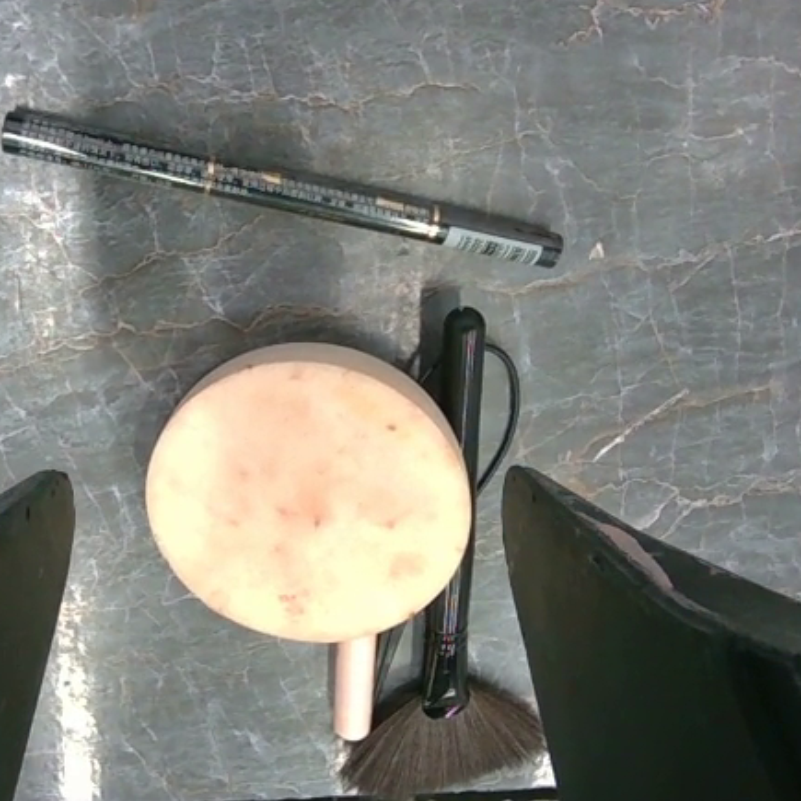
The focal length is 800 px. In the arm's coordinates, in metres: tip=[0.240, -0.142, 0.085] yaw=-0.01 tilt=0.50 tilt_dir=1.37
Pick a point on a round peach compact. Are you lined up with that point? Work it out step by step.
Round peach compact: at (310, 488)
Where the gripper would land: (262, 375)
Gap right in the picture ≈ 0.011 m
Gap up in the picture ≈ -0.033 m
Picture right, in the arm's axes = (cos(yaw), sin(yaw)) = (cos(-0.01), sin(-0.01)) = (1.000, -0.010)
Picture up, in the arm's axes = (-sin(yaw), cos(yaw)) = (0.010, 1.000)
Move = gap right × picture right + gap up × picture up = 0.011 × (1.000, -0.010) + (-0.033) × (0.010, 1.000) = (0.011, -0.033) m
Goal = tip + move = (0.240, -0.142) + (0.011, -0.033) = (0.251, -0.175) m
Length of the move = √(0.011² + (-0.033)²) = 0.035 m
Lined up (within 0.02 m)? 0.035 ≥ 0.02, so no
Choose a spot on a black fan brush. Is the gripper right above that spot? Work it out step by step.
Black fan brush: at (446, 652)
Where the gripper would land: (262, 375)
Gap right in the picture ≈ 0.058 m
Gap up in the picture ≈ -0.104 m
Picture right, in the arm's axes = (cos(yaw), sin(yaw)) = (cos(-0.01), sin(-0.01)) = (1.000, -0.010)
Picture up, in the arm's axes = (-sin(yaw), cos(yaw)) = (0.010, 1.000)
Move = gap right × picture right + gap up × picture up = 0.058 × (1.000, -0.010) + (-0.104) × (0.010, 1.000) = (0.057, -0.105) m
Goal = tip + move = (0.240, -0.142) + (0.057, -0.105) = (0.297, -0.247) m
Length of the move = √(0.057² + (-0.105)²) = 0.119 m
Lined up (within 0.02 m)? 0.119 ≥ 0.02, so no
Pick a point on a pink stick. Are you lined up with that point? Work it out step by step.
Pink stick: at (350, 689)
Where the gripper would land: (262, 375)
Gap right in the picture ≈ 0.027 m
Gap up in the picture ≈ -0.117 m
Picture right, in the arm's axes = (cos(yaw), sin(yaw)) = (cos(-0.01), sin(-0.01)) = (1.000, -0.010)
Picture up, in the arm's axes = (-sin(yaw), cos(yaw)) = (0.010, 1.000)
Move = gap right × picture right + gap up × picture up = 0.027 × (1.000, -0.010) + (-0.117) × (0.010, 1.000) = (0.026, -0.117) m
Goal = tip + move = (0.240, -0.142) + (0.026, -0.117) = (0.266, -0.259) m
Length of the move = √(0.026² + (-0.117)²) = 0.120 m
Lined up (within 0.02 m)? 0.120 ≥ 0.02, so no
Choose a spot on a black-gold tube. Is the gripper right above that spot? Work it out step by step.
Black-gold tube: at (278, 188)
Where the gripper would land: (262, 375)
Gap right in the picture ≈ 0.006 m
Gap up in the picture ≈ 0.045 m
Picture right, in the arm's axes = (cos(yaw), sin(yaw)) = (cos(-0.01), sin(-0.01)) = (1.000, -0.010)
Picture up, in the arm's axes = (-sin(yaw), cos(yaw)) = (0.010, 1.000)
Move = gap right × picture right + gap up × picture up = 0.006 × (1.000, -0.010) + 0.045 × (0.010, 1.000) = (0.006, 0.045) m
Goal = tip + move = (0.240, -0.142) + (0.006, 0.045) = (0.246, -0.097) m
Length of the move = √(0.006² + 0.045²) = 0.045 m
Lined up (within 0.02 m)? 0.045 ≥ 0.02, so no
